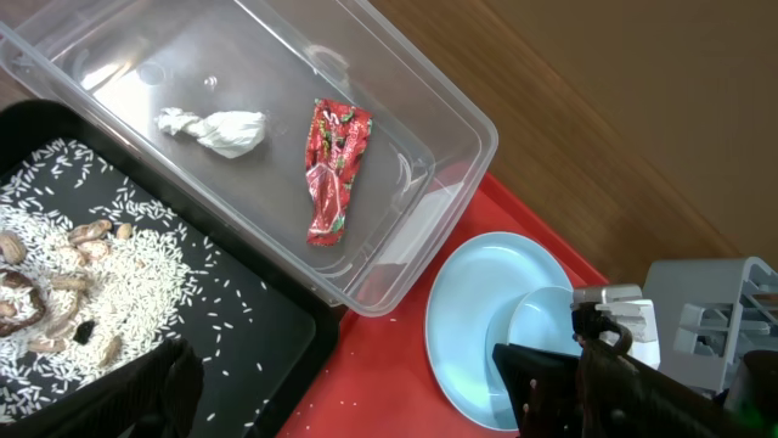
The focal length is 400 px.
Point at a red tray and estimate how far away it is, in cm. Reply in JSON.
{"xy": [373, 397], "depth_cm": 33.6}
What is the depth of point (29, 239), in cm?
26.8
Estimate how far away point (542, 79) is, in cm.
50.1
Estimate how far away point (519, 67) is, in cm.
49.0
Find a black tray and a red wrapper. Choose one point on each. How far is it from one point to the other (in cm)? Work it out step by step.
Black tray: at (287, 341), depth ≈ 31.9 cm
Red wrapper: at (342, 125), depth ≈ 36.3 cm
Offset across the image ≈ 18.8 cm
Depth offset = 36.3 - 31.9 = 4.4 cm
Total distance = √(offset across the image² + depth offset²) = √(18.8² + 4.4²) = 19.3 cm
